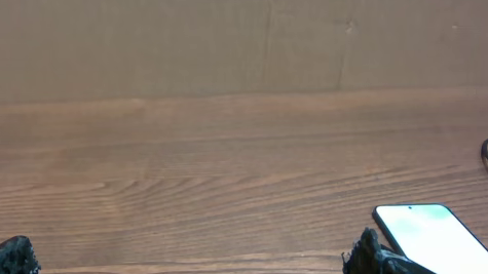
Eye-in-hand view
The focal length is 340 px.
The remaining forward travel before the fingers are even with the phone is 6.6 in.
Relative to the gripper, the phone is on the right.
